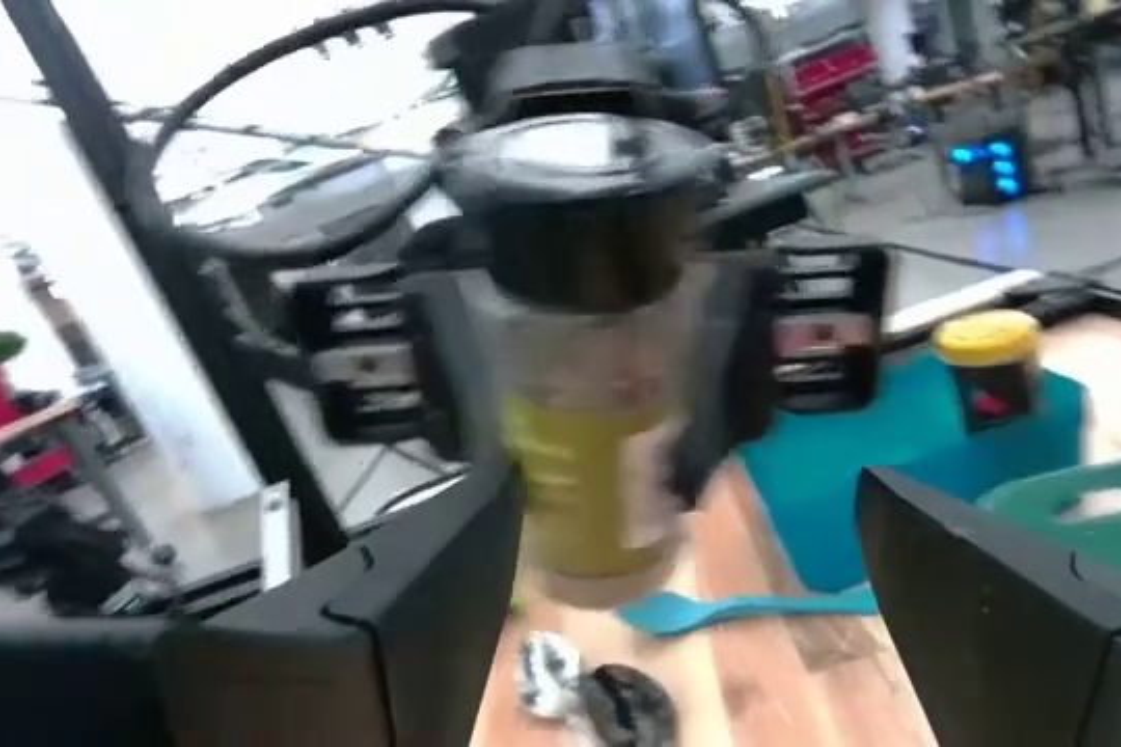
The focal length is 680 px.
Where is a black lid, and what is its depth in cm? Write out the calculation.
Location: (571, 185)
Edges: (463, 213), (696, 213)
Size in the image = 696 - 463 = 233 px
Physical size ≈ 3.8 cm
Depth = focal length × physical size / size in the image = 680 × 3.8 / 233 = 11.1 cm
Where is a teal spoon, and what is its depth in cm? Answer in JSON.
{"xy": [663, 613], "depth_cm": 40.5}
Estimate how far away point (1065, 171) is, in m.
4.204
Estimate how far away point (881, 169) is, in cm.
500.9
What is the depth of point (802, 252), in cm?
20.4
